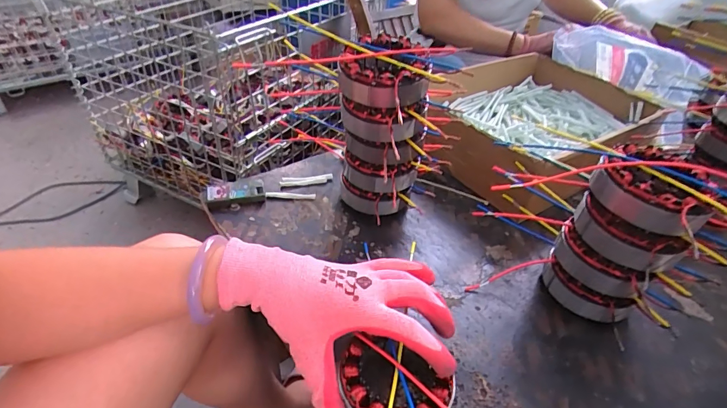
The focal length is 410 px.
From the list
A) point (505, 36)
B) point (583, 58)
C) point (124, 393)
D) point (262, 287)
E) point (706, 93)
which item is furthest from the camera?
point (505, 36)

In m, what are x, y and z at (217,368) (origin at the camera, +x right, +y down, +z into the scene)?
(-0.157, 0.177, 0.436)

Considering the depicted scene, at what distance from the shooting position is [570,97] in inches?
26.77

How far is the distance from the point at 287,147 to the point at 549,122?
74.7 cm

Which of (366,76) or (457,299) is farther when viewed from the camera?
(457,299)

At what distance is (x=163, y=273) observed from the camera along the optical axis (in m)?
0.297

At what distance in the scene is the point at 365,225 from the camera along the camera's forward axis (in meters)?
0.478

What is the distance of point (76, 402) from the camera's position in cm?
30.7

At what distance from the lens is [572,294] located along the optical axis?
1.274 feet

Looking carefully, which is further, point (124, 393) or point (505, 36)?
point (505, 36)

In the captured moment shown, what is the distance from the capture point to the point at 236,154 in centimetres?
101.1

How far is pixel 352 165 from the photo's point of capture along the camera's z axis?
1.481 ft

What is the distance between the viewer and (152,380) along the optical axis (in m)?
0.340

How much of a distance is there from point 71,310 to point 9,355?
0.058 m

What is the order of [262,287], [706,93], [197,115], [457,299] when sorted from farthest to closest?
[197,115] → [706,93] → [457,299] → [262,287]

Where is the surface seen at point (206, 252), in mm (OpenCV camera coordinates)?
(-119, 37, 307)

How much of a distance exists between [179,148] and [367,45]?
891 millimetres

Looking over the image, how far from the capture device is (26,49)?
1776mm

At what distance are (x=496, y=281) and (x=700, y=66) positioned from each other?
0.434 m

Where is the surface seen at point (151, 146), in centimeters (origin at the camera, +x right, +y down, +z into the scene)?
(-62.0, -16.8, 118.6)

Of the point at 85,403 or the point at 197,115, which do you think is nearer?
the point at 85,403

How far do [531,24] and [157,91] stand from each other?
1.336m

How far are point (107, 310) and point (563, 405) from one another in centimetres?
35.8
